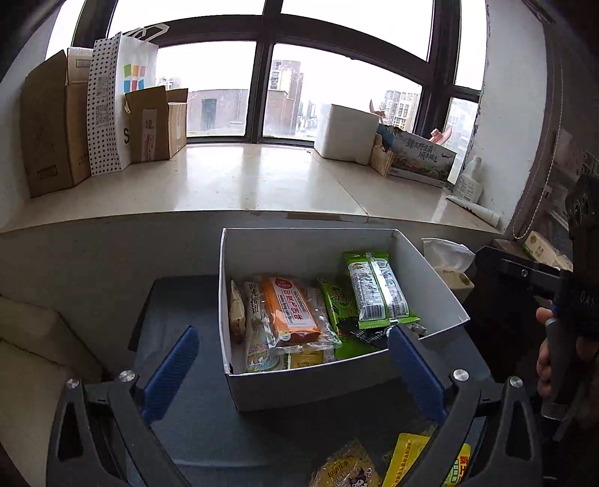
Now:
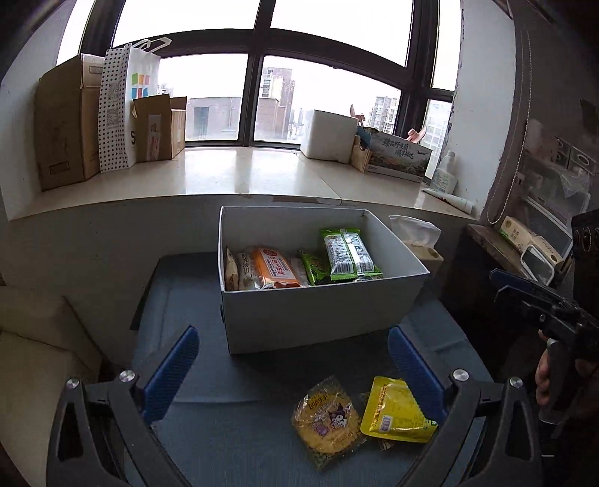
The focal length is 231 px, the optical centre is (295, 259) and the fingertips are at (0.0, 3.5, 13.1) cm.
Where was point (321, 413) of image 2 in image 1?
[341, 480]
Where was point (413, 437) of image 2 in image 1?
out of view
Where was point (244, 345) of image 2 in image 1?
[254, 403]
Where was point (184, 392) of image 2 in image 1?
[186, 453]
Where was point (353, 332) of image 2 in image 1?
[379, 383]
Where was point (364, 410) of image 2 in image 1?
[386, 470]
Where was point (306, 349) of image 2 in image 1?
[323, 403]
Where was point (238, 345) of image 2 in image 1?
[247, 403]
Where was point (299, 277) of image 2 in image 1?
[319, 320]
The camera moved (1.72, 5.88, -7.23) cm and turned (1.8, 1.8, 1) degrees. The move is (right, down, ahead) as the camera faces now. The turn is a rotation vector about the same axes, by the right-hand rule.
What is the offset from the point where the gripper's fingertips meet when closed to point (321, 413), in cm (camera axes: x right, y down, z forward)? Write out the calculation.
Match in image 1: (341, 480)
Lens distortion: too large to triangulate
Depth: about 21.8 cm
Right of the camera: about 2.9 cm
Down from the camera: about 17.4 cm
From the fingertips = (right, down, depth) - fingertips = (2.9, 17.4, 21.8) - (0.0, 3.5, 13.1) = (2.9, 13.9, 8.7) cm
Is that point where the fingertips would close? no
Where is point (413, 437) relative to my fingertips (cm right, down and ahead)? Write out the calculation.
Match in image 1: out of view, so can't triangulate
Depth: about 18.6 cm
Right of the camera: about 14.1 cm
Down from the camera: about 21.3 cm
From the fingertips = (right, down, depth) - fingertips = (14.1, 21.3, 18.6) - (0.0, 3.5, 13.1) = (14.1, 17.8, 5.5) cm
Is that point where the fingertips would close? no
